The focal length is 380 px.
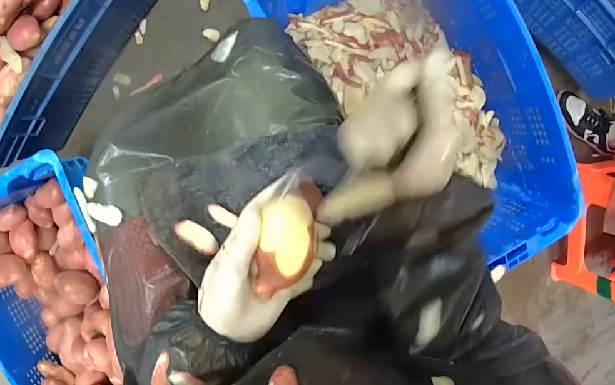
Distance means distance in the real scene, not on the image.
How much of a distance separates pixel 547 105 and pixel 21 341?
3.670 feet

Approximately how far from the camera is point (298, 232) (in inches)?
11.36

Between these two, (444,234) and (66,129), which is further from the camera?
(66,129)

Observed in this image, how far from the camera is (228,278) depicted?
0.294m

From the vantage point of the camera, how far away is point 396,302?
31.0 centimetres

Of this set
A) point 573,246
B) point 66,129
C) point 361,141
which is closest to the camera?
point 361,141

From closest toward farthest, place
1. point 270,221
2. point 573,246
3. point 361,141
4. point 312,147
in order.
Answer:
point 361,141, point 270,221, point 312,147, point 573,246

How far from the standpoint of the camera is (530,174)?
687 mm

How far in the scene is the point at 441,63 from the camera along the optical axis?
9.19 inches

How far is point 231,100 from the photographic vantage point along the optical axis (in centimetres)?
34.7

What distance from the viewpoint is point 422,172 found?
0.270 metres

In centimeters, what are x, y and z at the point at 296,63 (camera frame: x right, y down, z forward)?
(-0.8, -12.7, 36.1)

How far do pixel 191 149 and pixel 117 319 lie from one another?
0.210m

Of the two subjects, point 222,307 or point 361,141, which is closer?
point 361,141

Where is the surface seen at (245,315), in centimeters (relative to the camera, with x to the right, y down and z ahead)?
(-5.1, 10.2, 30.6)

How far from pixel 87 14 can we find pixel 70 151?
0.357 metres

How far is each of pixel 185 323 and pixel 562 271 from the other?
0.968 m

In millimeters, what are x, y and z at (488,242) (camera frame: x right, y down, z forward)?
(316, 76, 609)

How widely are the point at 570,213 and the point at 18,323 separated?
1141 millimetres

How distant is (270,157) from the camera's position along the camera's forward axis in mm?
345

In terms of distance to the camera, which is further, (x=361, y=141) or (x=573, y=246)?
(x=573, y=246)

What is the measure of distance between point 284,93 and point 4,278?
0.644 metres

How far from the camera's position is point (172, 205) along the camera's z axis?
0.388 meters
